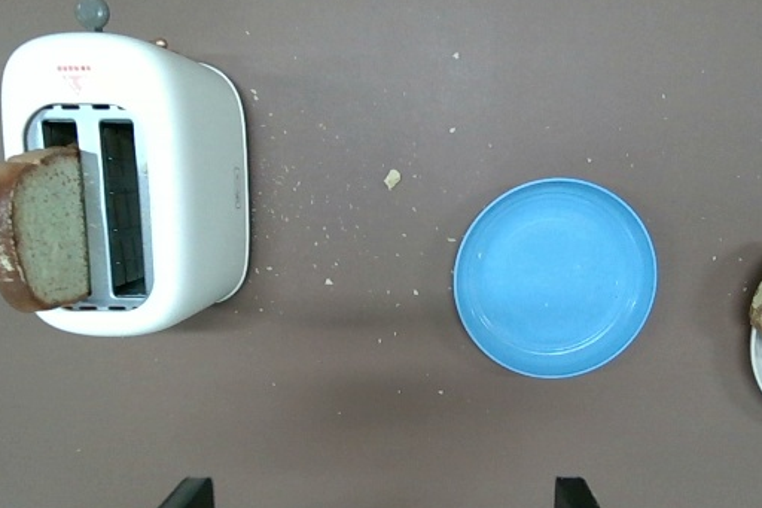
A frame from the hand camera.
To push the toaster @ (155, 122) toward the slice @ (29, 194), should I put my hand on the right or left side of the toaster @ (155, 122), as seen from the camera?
Right
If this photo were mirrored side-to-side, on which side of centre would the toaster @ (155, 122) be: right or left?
Right
